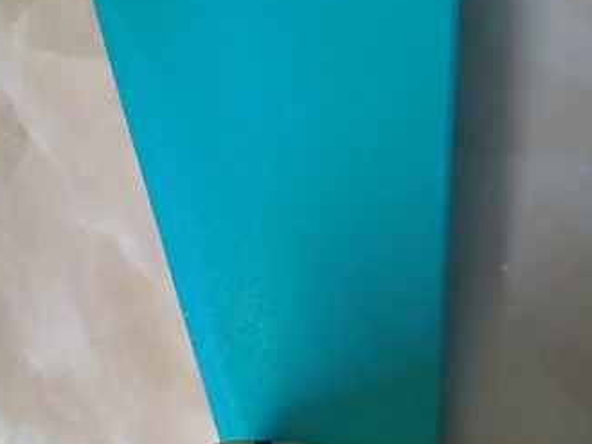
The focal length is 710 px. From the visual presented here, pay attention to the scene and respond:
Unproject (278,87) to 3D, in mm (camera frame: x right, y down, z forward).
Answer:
(-2, -15, 80)

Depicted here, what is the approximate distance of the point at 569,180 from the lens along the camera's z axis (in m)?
0.07

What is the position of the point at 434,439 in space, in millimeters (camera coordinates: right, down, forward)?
(15, 24, 78)

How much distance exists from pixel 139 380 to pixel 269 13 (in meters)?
0.06

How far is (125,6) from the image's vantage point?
0.304 ft

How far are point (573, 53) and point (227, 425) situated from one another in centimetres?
6.4

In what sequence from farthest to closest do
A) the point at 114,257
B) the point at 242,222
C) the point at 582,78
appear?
the point at 114,257 → the point at 242,222 → the point at 582,78

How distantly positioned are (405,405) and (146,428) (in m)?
0.05

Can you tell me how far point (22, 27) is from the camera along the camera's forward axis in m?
0.11

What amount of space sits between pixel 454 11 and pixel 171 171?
44 millimetres

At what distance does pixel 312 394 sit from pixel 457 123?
3.7cm

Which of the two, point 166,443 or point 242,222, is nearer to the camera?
point 242,222

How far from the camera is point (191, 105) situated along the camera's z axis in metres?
0.09

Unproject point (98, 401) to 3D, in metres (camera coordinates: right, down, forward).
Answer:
(-0.034, 0.031, 0.121)

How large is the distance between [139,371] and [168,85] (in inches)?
1.85

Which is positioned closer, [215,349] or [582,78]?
[582,78]

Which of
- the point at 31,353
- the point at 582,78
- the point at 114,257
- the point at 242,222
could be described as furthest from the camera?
the point at 31,353

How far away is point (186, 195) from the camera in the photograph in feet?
0.31

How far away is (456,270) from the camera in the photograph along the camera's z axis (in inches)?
2.93

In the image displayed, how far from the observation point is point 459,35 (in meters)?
0.07

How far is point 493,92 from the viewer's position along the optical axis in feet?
0.22

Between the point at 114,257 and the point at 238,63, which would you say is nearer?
the point at 238,63

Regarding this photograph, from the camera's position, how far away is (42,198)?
12.0 centimetres
